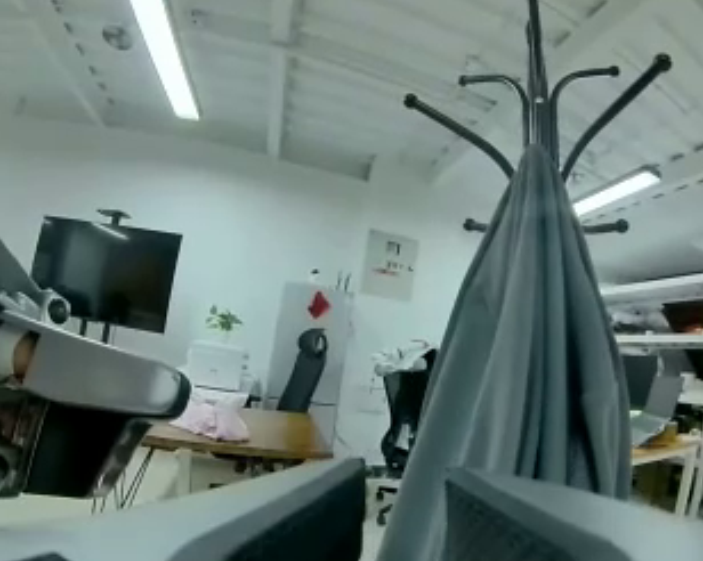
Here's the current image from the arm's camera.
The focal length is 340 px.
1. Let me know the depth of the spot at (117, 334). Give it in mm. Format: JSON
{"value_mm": 2625}
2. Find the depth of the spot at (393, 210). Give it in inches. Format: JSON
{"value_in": 120.5}
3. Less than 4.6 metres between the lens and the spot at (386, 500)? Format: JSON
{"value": true}
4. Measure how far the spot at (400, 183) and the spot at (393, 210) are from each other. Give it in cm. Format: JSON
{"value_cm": 29.4}
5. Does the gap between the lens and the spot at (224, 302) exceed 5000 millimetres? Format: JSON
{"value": false}
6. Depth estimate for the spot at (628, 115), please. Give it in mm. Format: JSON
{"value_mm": 1770}
